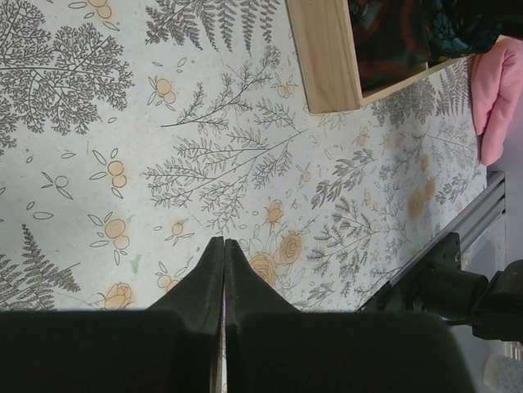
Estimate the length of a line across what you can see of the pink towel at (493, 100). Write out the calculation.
Actual size: about 5.9 cm
Opposite edges: (472, 98), (516, 104)
Apparent size = sqrt((516 - 472)^2 + (104 - 98)^2) = 44 px
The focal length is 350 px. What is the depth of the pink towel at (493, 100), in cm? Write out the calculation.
Depth = focal length * actual size / apparent size = 350 * 5.9 / 44 = 46.9 cm
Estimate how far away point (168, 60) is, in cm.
22.5
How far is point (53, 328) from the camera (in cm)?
3.3
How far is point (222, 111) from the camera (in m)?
0.253
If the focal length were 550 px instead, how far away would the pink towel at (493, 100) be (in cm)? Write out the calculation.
Depth = focal length * actual size / apparent size = 550 * 5.9 / 44 = 73.8 cm
